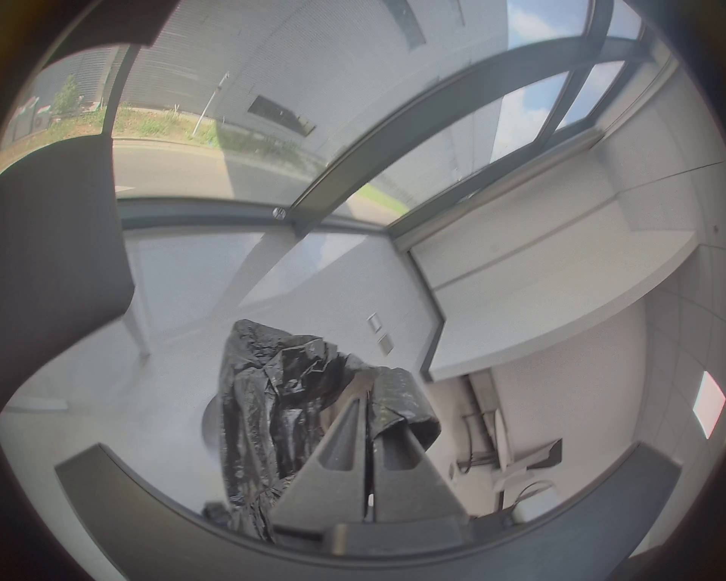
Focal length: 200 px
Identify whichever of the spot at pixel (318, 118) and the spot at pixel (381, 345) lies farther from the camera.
The spot at pixel (381, 345).
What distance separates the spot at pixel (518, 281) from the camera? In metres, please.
About 2.01 metres.
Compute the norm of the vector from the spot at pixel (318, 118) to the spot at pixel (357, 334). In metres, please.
About 1.09 metres.
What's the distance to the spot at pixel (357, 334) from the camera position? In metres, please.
About 1.17 metres.
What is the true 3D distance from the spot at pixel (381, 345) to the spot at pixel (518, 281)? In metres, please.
About 1.98 metres.
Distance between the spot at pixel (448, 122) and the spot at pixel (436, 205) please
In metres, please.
About 1.53 metres.
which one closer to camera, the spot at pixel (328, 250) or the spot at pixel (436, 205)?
The spot at pixel (328, 250).
